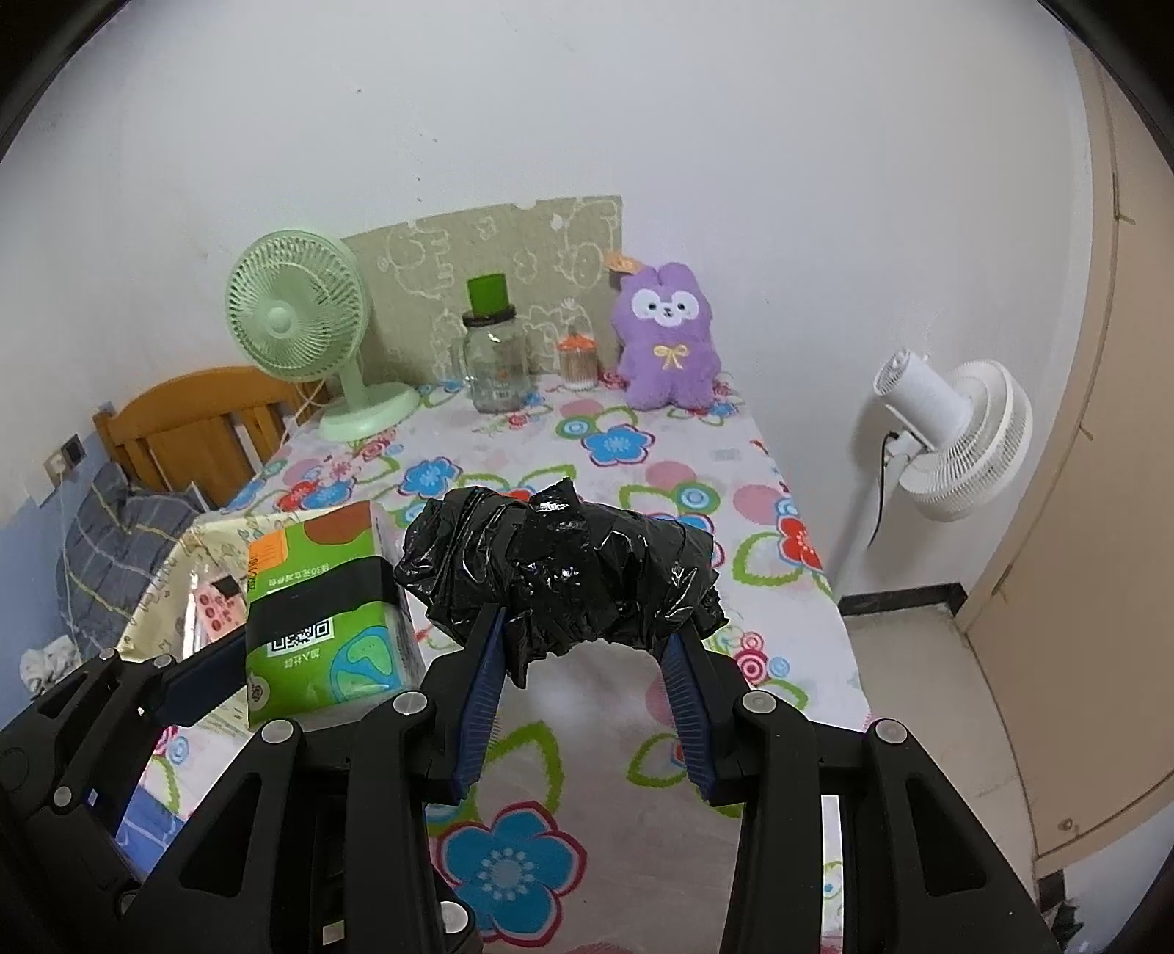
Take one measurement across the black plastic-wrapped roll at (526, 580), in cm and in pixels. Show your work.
Real span ~ 8.5 cm
Edge pixels: (421, 599), (713, 549)
Span in pixels = sqrt((713 - 421)**2 + (599 - 549)**2) = 296 px
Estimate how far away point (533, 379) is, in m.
0.699
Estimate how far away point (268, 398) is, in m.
0.717
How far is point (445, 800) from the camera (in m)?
0.065
